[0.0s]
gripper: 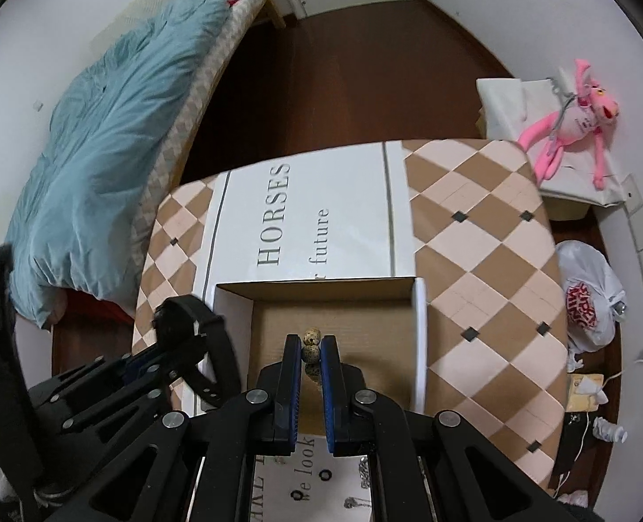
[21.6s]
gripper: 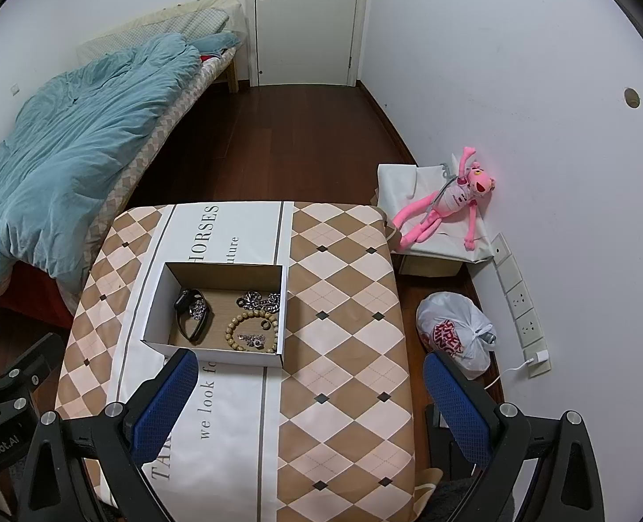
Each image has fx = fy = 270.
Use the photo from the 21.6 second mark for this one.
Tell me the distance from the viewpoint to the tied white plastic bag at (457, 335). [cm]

approx. 64 cm

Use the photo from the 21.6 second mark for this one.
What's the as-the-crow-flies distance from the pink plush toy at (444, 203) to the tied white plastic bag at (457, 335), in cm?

approx. 43 cm

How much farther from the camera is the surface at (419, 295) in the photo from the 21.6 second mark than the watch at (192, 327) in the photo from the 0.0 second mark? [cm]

78 cm

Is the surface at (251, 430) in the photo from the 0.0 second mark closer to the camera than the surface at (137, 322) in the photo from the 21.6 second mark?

yes

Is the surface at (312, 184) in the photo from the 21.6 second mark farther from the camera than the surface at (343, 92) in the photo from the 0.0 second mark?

yes

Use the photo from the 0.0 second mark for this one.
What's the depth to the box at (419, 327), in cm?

approx. 17 cm

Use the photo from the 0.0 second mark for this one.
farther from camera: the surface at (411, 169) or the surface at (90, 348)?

the surface at (90, 348)

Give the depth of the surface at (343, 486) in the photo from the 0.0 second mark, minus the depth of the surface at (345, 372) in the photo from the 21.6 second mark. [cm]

-14 cm

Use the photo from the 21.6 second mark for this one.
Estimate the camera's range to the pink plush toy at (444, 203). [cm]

approx. 82 cm

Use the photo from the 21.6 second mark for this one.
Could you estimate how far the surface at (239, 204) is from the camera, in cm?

approx. 50 cm

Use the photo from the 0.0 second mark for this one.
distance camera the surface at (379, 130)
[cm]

approx. 89 cm

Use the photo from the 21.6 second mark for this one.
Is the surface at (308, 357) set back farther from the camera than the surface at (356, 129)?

no

